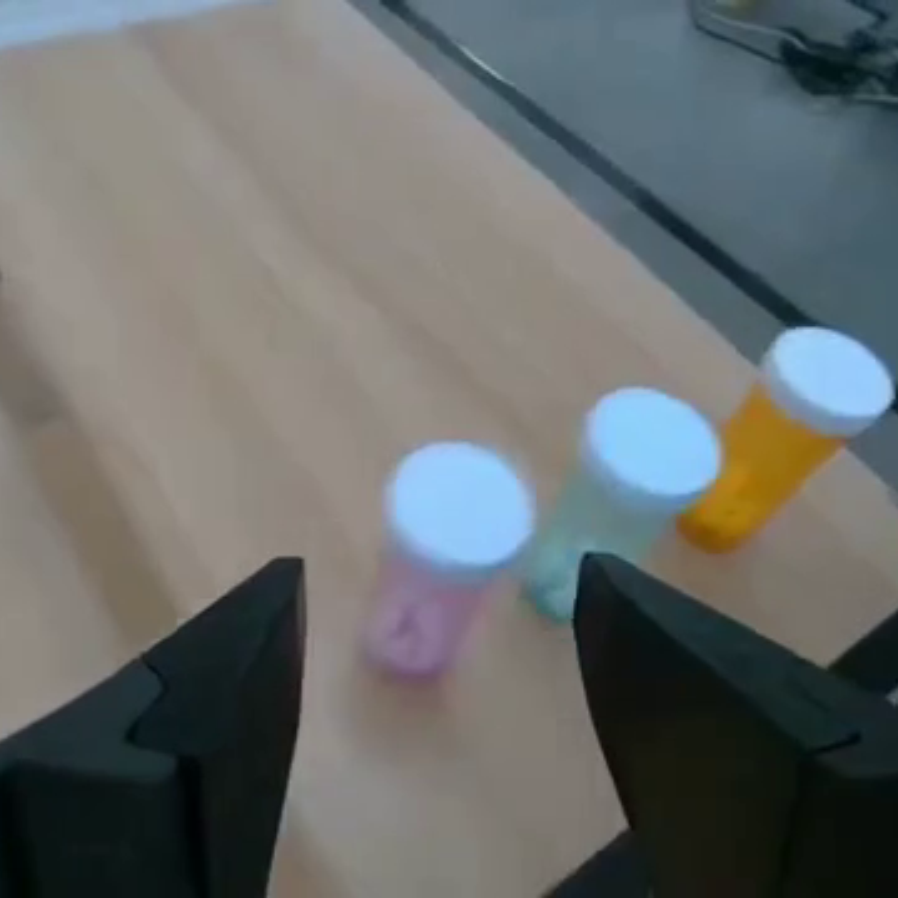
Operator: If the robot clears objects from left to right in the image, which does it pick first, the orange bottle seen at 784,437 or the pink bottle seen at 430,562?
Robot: the pink bottle
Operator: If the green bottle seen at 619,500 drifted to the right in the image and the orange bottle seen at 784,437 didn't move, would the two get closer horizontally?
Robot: yes
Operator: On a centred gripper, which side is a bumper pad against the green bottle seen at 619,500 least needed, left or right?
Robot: left
